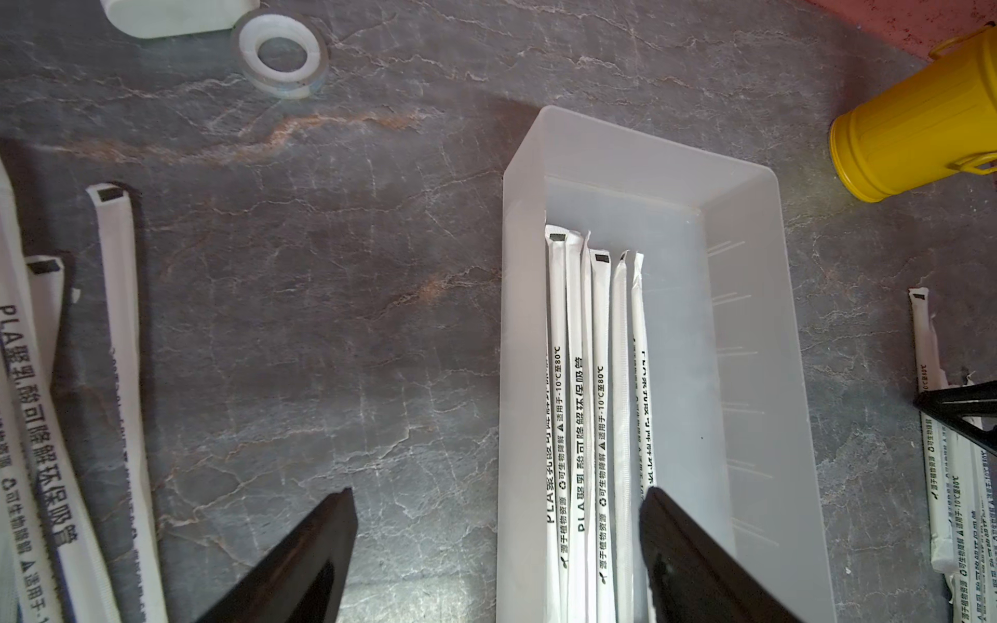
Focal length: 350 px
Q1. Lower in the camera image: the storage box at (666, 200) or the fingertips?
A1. the fingertips

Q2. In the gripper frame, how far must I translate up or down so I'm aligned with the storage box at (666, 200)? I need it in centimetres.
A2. 4 cm up

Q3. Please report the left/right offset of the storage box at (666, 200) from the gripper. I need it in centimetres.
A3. 13 cm to the right

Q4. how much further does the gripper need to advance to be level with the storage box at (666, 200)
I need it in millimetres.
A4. 208 mm

